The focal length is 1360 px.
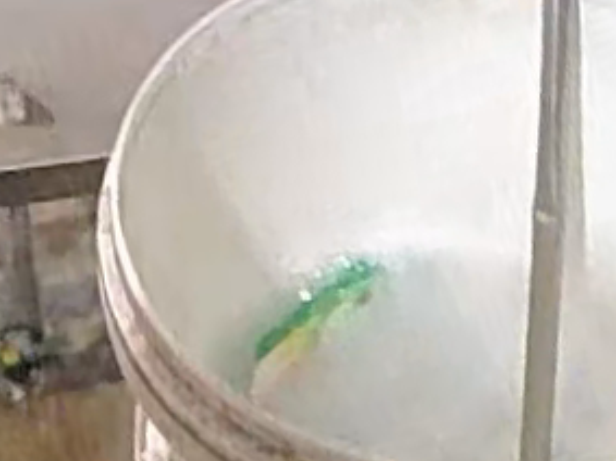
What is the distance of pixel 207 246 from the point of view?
0.855 metres

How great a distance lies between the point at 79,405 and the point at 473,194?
0.280 meters

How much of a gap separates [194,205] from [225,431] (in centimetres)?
34.9

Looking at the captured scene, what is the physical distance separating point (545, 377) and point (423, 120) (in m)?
0.170

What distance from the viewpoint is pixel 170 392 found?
0.517 m

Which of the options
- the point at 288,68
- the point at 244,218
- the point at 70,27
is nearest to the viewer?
the point at 288,68

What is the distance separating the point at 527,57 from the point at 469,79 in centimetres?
3.6

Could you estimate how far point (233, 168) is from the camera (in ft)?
2.672

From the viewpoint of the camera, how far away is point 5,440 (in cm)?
87.4

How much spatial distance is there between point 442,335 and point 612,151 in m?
0.217

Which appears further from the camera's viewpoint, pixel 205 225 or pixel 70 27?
pixel 70 27

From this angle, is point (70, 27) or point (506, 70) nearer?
point (506, 70)

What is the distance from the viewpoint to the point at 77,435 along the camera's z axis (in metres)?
0.873

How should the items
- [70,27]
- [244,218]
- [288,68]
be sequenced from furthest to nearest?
1. [70,27]
2. [244,218]
3. [288,68]

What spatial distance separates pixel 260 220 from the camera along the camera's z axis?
2.757 feet

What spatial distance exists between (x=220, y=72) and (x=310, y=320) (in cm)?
14.7

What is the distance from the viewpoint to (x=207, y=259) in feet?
2.825

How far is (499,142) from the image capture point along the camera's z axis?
30.77 inches

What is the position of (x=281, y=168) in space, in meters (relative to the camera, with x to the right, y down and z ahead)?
(-0.015, -0.036, 0.811)

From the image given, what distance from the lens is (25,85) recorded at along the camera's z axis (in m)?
1.118

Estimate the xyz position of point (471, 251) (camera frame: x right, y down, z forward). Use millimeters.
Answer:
(100, 12, 835)

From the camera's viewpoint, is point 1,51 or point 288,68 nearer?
point 288,68

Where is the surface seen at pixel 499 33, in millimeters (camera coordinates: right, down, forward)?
(101, -104, 718)
